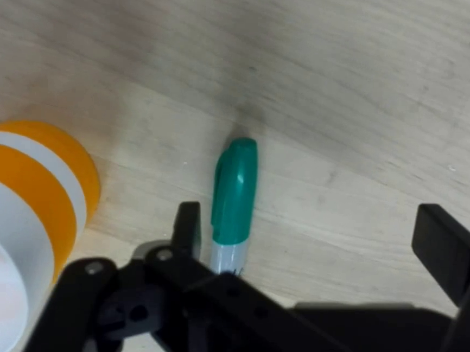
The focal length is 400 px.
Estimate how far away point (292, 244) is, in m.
0.216
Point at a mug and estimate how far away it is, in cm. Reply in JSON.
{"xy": [6, 213], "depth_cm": 12.8}
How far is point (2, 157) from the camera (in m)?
0.147
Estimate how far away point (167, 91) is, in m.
0.185
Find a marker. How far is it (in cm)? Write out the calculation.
Pixel: (234, 202)
Opposite edges: (212, 203), (253, 207)
Apparent size = √((253 - 212)² + (207 - 203)²) = 41 px
True size ≈ 2.0 cm
Depth = focal length × true size / apparent size = 400 × 2.0 / 41 = 19.5 cm
